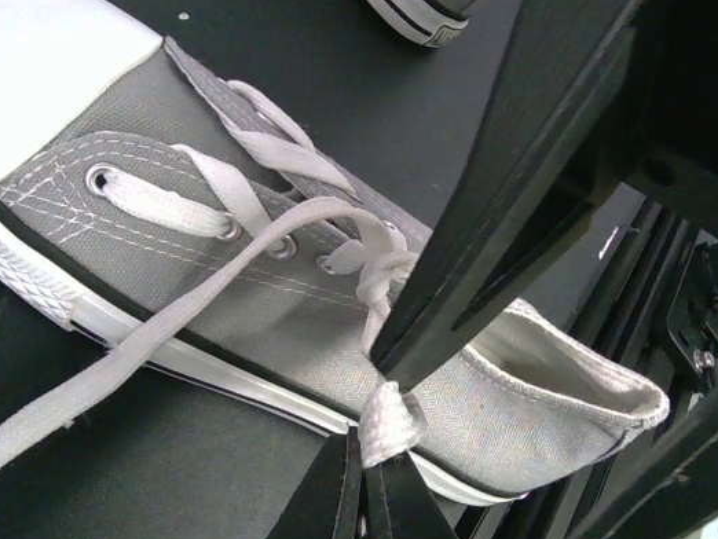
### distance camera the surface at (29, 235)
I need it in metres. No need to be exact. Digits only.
0.13

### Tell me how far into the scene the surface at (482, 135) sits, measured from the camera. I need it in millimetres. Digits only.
80

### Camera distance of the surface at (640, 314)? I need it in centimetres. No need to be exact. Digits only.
33

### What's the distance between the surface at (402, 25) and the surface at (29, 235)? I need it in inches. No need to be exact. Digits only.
9

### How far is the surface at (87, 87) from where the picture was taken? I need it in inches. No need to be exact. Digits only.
6

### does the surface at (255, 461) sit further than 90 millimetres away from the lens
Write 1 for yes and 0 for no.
1

